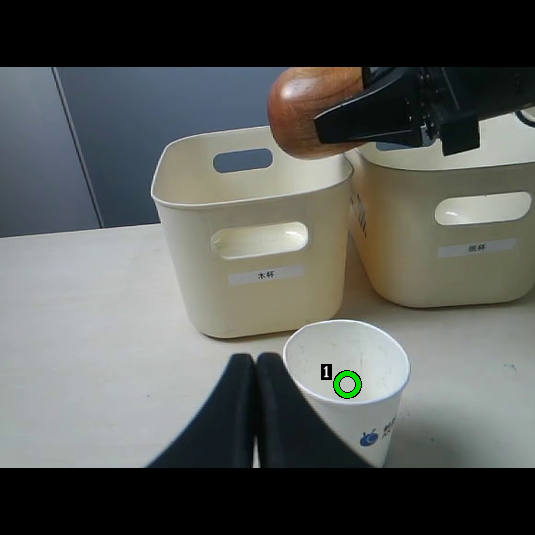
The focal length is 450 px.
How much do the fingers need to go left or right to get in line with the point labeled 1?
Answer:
That's 6.9 centimeters right.
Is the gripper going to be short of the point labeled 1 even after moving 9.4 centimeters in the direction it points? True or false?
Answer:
true
